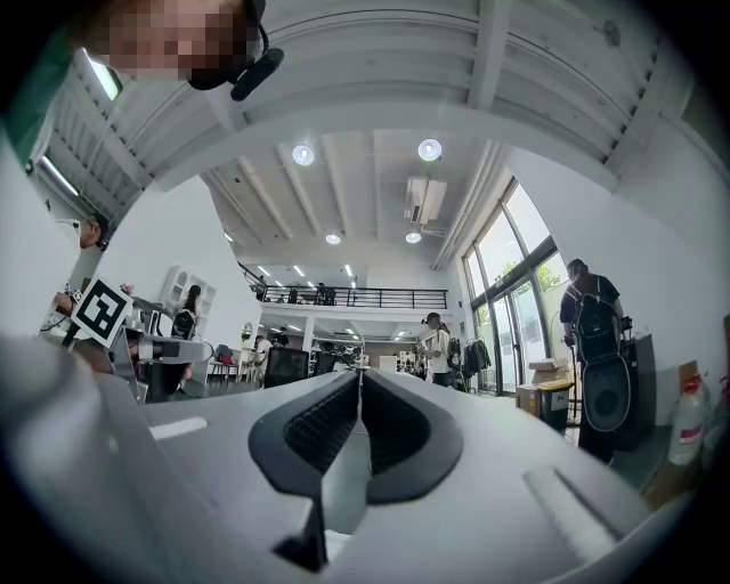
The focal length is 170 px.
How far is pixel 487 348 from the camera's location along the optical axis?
373.4 cm

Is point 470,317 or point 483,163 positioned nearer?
point 483,163

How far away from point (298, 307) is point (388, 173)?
17.674 ft

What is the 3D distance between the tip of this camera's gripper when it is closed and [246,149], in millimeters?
1733

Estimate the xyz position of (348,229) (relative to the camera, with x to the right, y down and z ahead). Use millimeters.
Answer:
(-549, -2259, 6675)

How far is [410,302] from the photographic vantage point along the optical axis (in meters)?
6.042

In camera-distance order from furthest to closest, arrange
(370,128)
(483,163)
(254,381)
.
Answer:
(254,381) > (483,163) > (370,128)

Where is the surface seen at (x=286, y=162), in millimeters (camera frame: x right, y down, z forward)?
(-2156, -3549, 4077)

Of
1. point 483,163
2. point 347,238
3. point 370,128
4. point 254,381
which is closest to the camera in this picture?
point 370,128

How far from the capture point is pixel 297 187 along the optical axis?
4892mm

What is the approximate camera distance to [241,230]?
6729 mm

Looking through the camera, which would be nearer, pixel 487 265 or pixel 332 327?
pixel 487 265

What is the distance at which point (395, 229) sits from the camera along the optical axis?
6.289 meters

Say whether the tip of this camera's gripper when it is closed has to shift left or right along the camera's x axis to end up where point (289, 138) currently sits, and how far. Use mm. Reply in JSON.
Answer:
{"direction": "left", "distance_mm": 527}

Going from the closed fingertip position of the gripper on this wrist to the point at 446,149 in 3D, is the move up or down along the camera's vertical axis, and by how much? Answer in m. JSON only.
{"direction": "up", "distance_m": 3.396}

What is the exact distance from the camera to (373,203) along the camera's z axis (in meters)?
5.518

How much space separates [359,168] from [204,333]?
218.41 inches

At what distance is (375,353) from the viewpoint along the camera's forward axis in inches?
303.56

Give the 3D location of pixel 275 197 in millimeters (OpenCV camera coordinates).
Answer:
(-3095, -3160, 5380)

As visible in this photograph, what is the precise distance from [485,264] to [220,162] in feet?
18.319

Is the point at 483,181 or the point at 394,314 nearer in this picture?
the point at 483,181

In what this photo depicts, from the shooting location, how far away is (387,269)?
260.00 inches

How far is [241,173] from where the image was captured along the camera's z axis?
4282 millimetres

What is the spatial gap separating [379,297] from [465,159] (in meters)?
5.077

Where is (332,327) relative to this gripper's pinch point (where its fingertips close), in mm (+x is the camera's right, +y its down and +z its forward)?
(-1271, 1739, 7116)

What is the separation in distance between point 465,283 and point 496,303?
4.566ft

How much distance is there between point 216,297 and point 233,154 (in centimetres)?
303.6
